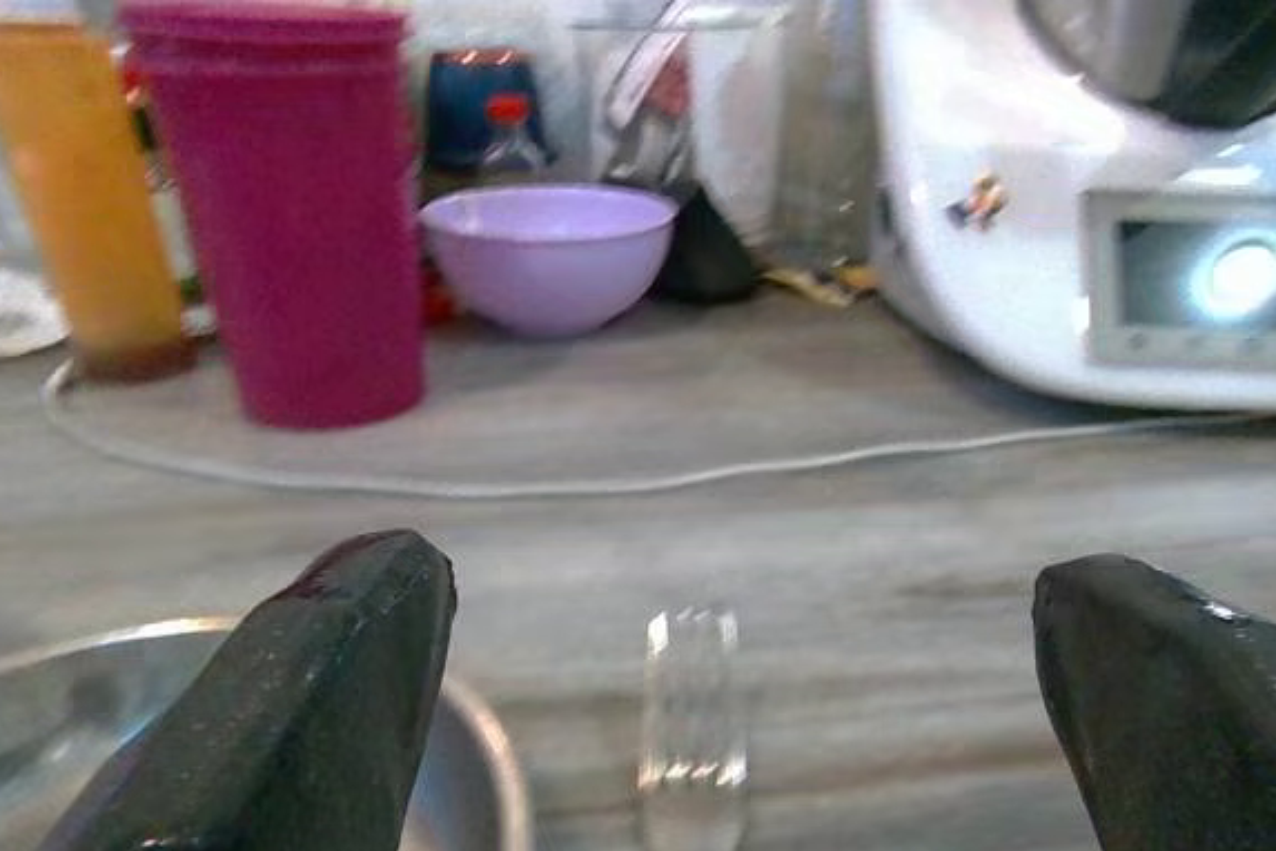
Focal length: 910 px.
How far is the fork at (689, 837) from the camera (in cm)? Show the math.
True size ≈ 2.2 cm
Edges: (644, 837), (742, 837)
Size in the image = 742 - 644 = 98 px
Distance from the camera = focal length * true size / size in the image = 910 * 2.2 / 98 = 20.4 cm
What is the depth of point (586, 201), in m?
0.55
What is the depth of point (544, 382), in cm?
45.3
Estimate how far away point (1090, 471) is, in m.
0.38
